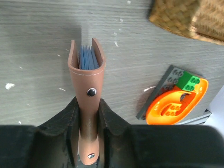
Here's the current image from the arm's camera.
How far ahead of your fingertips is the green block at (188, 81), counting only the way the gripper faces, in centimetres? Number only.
9.7
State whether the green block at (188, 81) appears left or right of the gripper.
right
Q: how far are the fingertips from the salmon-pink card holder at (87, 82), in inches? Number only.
2.0
